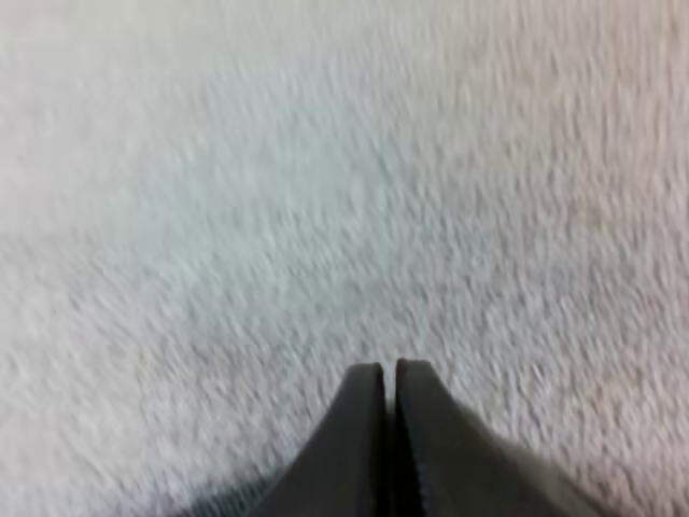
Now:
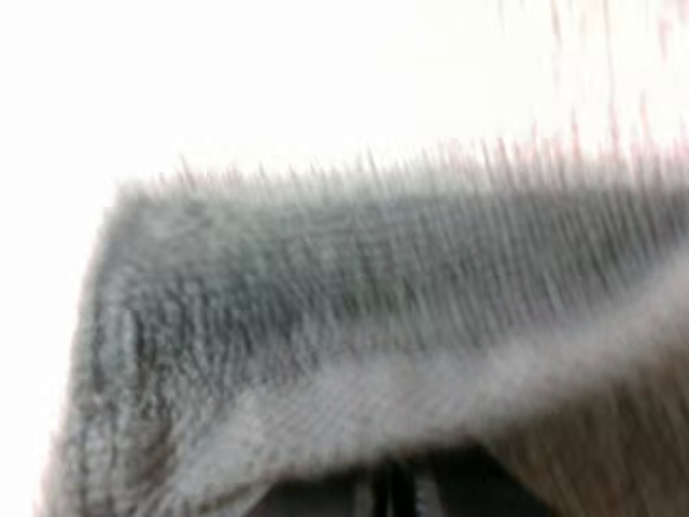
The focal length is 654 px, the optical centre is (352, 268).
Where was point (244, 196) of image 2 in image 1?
out of view
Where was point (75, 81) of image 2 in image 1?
out of view
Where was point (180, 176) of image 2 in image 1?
out of view
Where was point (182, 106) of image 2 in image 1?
out of view
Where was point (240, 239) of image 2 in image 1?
out of view
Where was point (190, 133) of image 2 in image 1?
out of view
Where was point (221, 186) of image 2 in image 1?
out of view
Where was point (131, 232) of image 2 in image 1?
out of view
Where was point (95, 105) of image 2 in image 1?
out of view
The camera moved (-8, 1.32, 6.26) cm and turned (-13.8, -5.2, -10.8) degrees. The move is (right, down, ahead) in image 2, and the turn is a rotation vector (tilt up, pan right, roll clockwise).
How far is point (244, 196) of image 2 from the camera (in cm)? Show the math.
Match in image 1: out of view, so can't triangulate
Estimated depth: about 17.3 cm
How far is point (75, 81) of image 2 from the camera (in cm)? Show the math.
Match in image 1: out of view, so can't triangulate
Estimated depth: about 18.0 cm
